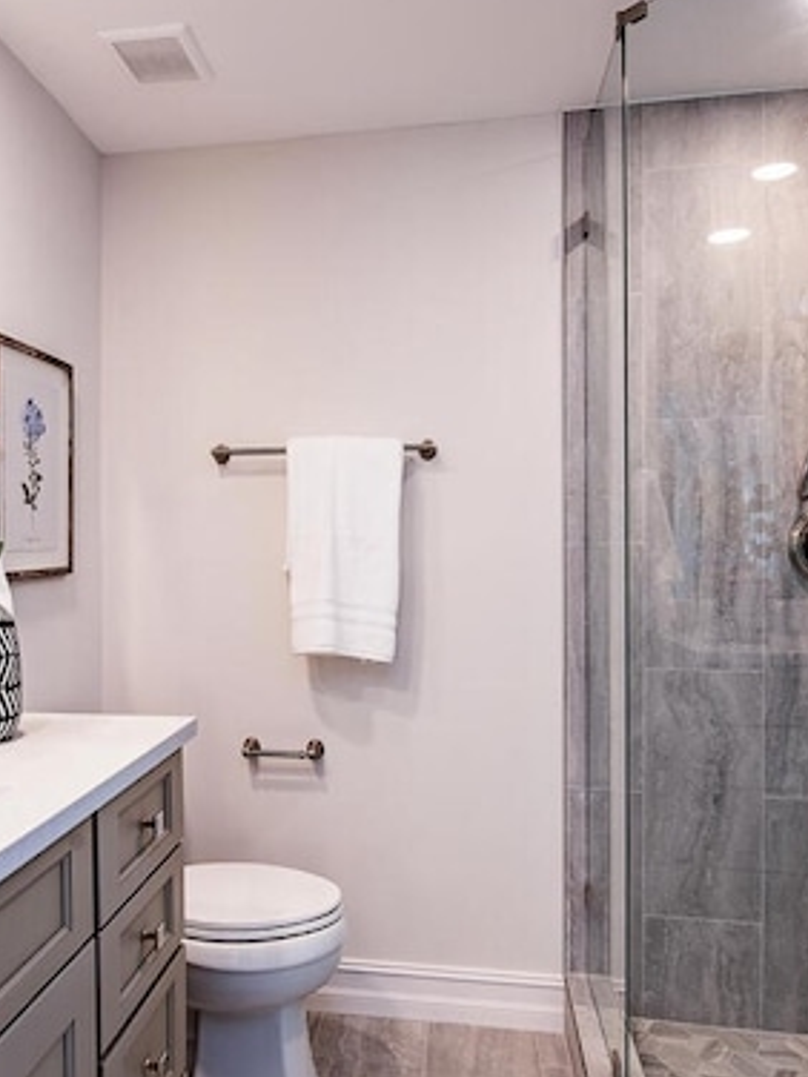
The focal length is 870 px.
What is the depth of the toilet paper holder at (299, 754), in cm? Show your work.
Edges: (240, 750), (325, 750)
Real size ≈ 23.2 cm
Size in pixels = 325 - 240 = 85 px
Distance from the camera = focal length × real size / size in pixels = 870 × 23.2 / 85 = 237.5 cm
